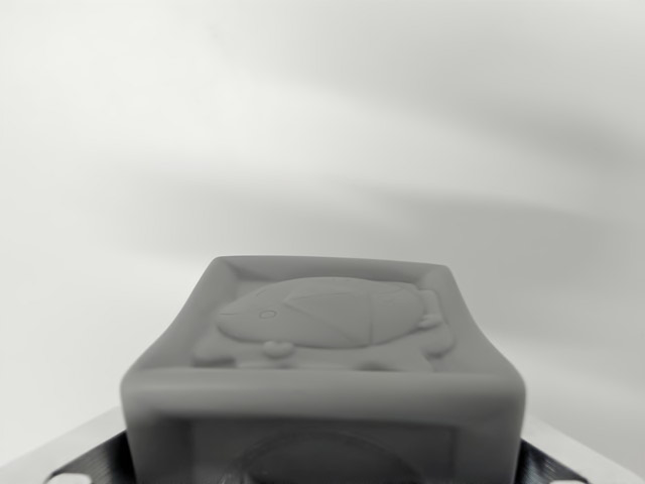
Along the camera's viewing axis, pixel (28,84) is 21.2 cm out.
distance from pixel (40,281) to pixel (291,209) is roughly 12.1 cm
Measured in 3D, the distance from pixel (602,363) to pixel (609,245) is 5.8 cm.
